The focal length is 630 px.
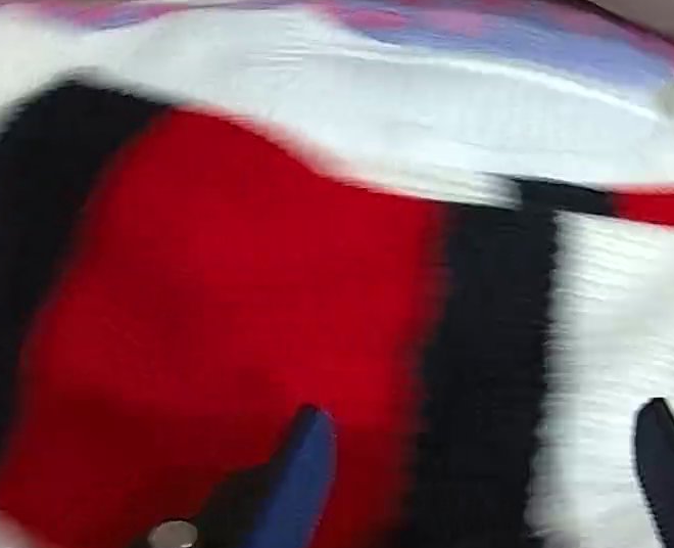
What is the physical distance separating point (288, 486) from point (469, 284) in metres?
0.117

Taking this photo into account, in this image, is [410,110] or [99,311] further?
[410,110]

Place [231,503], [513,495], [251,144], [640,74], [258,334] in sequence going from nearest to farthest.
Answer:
[231,503], [513,495], [258,334], [251,144], [640,74]

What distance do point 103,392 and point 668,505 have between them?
15.0cm

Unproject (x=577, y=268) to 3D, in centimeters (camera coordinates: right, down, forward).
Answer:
(8.2, -0.2, 20.4)

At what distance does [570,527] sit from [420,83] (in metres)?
0.187

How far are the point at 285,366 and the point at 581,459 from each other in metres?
0.091

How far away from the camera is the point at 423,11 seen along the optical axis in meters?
0.305

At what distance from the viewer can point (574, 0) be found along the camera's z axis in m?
0.292

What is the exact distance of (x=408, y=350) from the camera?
189mm

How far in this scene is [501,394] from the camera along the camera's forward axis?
0.595 ft

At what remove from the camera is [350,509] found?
0.545 feet

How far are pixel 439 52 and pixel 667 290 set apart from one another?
0.155 meters

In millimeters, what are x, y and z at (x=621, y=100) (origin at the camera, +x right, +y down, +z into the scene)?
(134, -84, 270)

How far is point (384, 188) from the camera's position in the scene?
21.7 centimetres

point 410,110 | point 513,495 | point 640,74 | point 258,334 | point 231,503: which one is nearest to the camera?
point 231,503

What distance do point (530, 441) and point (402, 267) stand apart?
0.224ft

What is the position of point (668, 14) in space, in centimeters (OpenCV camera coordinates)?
(15.8, -12.9, 25.9)

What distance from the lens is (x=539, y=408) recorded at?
0.583ft

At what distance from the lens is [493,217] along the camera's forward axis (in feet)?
0.700

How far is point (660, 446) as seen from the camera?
3.76 inches

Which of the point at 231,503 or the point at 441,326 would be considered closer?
the point at 231,503

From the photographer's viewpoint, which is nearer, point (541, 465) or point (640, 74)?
point (541, 465)
